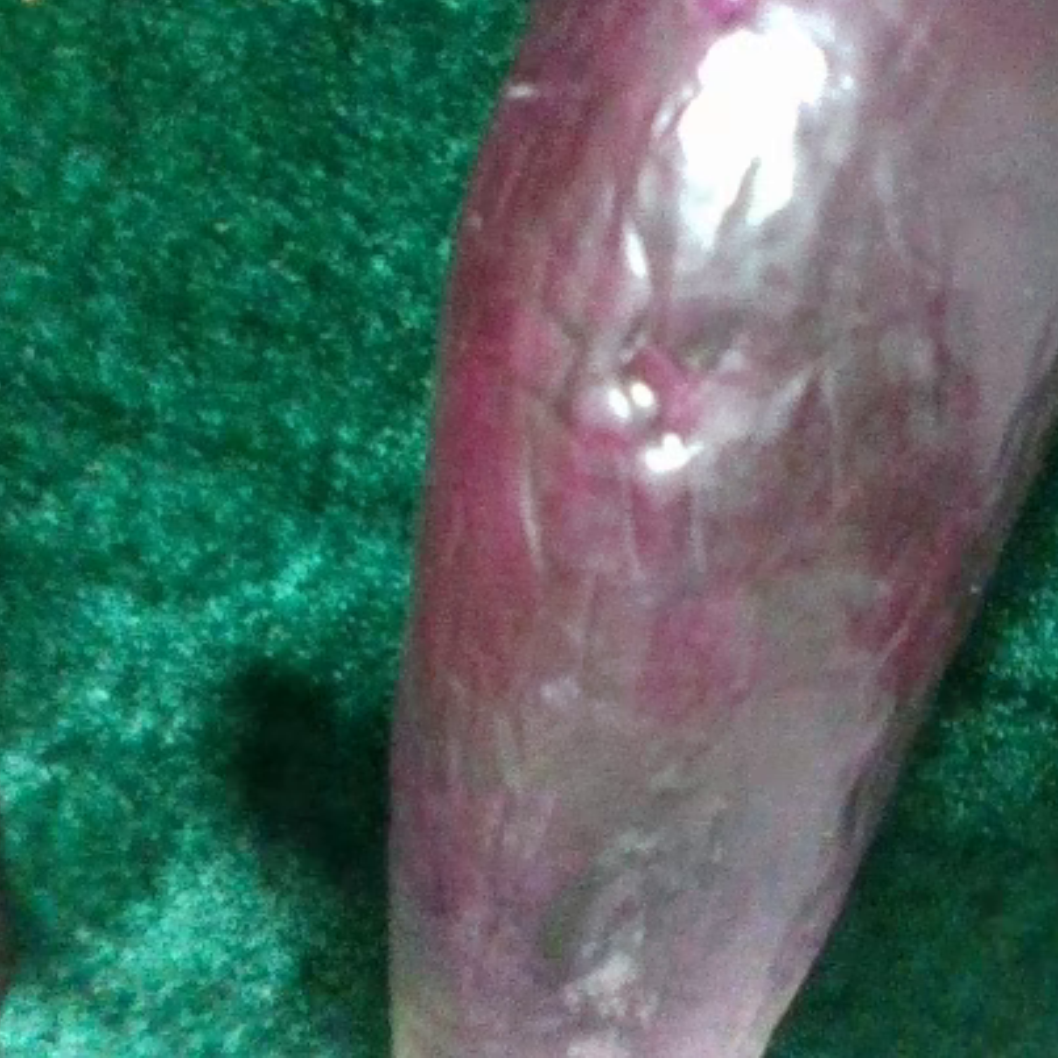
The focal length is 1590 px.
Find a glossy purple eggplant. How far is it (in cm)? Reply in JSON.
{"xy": [809, 177], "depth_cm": 9.7}
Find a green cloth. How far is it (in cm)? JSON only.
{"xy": [108, 87], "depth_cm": 13.4}
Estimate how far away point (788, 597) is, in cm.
10.7
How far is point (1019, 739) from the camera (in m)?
0.160
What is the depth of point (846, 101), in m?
0.096
